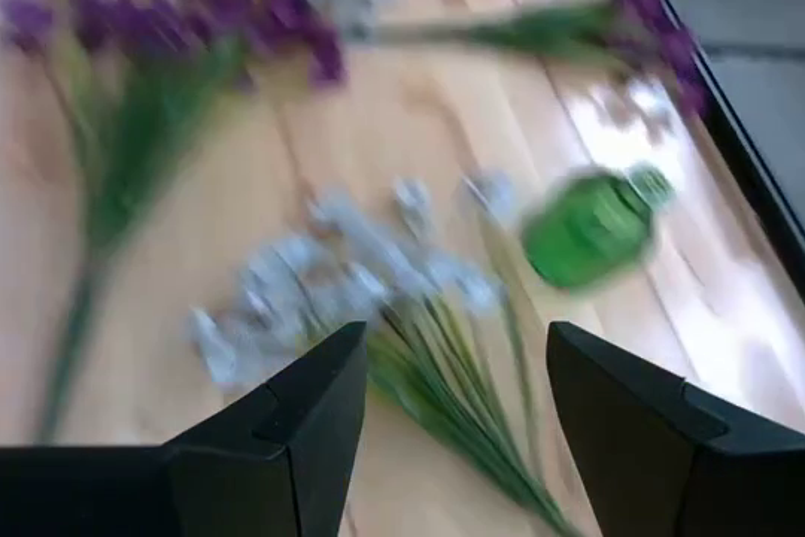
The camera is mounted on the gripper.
The green vase at [586, 237] has a width of 2.2 inches.
The estimated depth of the green vase at [586, 237] from the camera is 10.6 inches.
The longest measurement of the green vase at [586, 237] is around 3.5 inches.
